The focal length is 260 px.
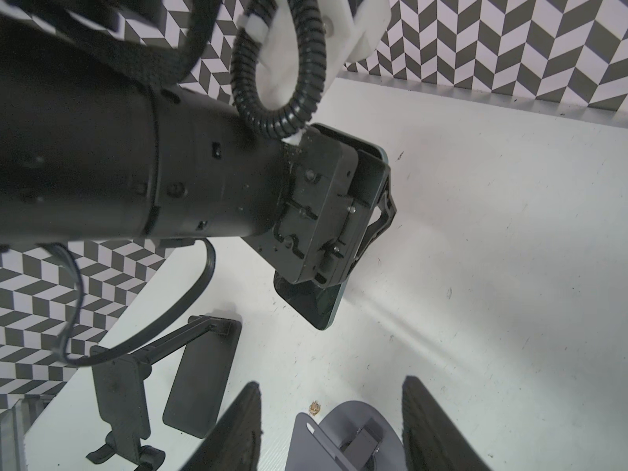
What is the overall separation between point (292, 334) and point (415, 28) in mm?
383

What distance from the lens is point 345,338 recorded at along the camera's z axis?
259 millimetres

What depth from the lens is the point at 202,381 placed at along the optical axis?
0.948ft

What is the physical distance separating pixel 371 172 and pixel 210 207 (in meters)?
0.074

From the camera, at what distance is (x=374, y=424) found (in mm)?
217

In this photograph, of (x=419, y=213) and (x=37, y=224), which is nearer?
(x=37, y=224)

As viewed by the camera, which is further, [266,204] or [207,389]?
[207,389]

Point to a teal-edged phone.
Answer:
(316, 301)

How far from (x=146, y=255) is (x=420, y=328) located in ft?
1.495

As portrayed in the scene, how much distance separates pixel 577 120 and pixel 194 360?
1.584 feet

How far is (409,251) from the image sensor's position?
0.898ft

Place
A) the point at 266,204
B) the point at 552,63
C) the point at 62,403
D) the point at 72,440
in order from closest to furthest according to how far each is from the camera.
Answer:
the point at 266,204 < the point at 552,63 < the point at 72,440 < the point at 62,403

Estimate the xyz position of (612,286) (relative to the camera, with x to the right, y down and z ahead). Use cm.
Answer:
(23.5, 3.7, 19.8)

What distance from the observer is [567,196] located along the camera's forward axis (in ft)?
0.784

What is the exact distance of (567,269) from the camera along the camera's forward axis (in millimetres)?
214

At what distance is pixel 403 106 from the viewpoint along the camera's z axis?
0.368 meters

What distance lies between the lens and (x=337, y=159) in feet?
0.361

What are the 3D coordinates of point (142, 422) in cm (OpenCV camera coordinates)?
(-13.9, 14.2, 20.9)
